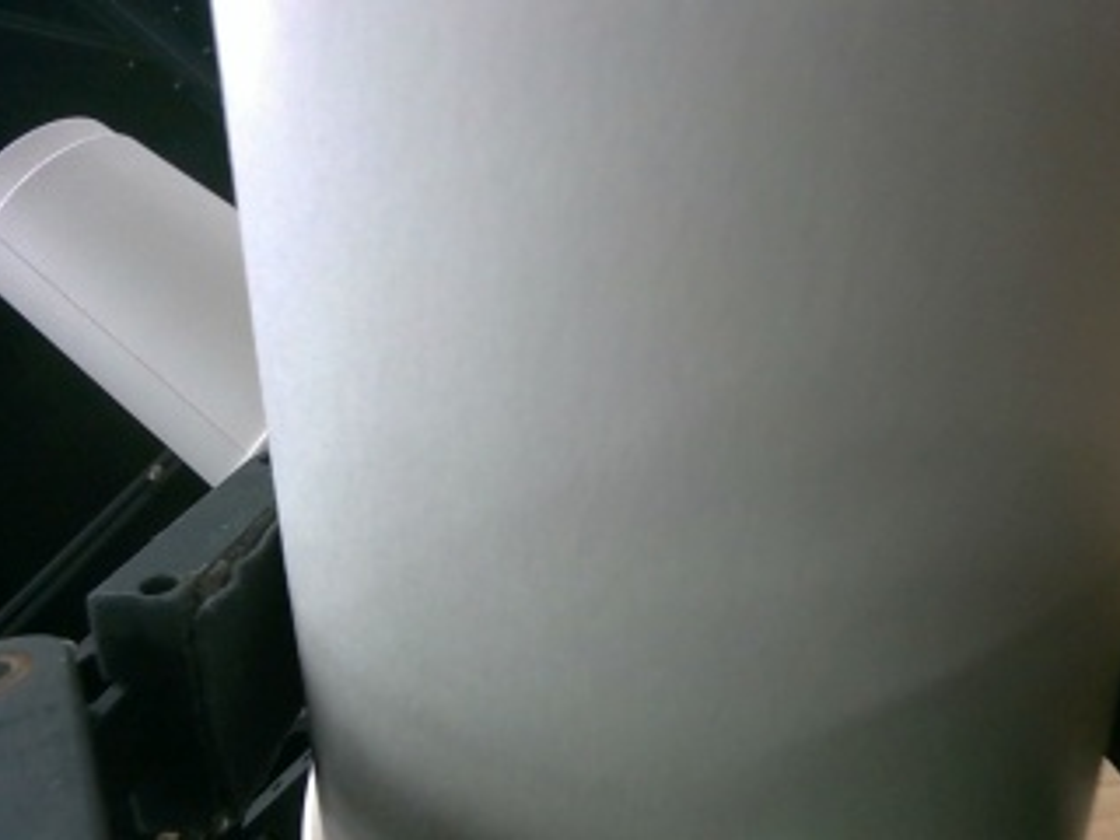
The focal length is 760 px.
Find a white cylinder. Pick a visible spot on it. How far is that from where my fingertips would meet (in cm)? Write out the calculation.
Where the fingertips would meet: pixel (664, 463), depth ~ 11.2 cm
White cylinder: pixel (96, 236), depth ~ 22.6 cm
Ahead = object depth - fingertip depth = 22.6 - 11.2 = 11.4 cm
Right of the fingertips ~ -16.1 cm
Down from the fingertips ~ -6.1 cm
Straight-line distance = sqrt(ahead**2 + right**2 + down**2) = sqrt(11.4**2 + (-16.1)**2 + (-6.1)**2) = 20.6 cm
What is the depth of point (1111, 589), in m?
0.059
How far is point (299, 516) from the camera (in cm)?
6.2
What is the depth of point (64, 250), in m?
0.224
